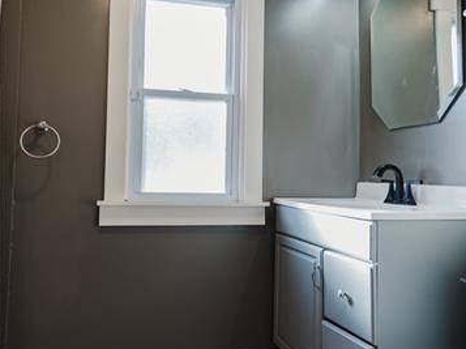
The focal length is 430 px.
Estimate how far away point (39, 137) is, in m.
2.084
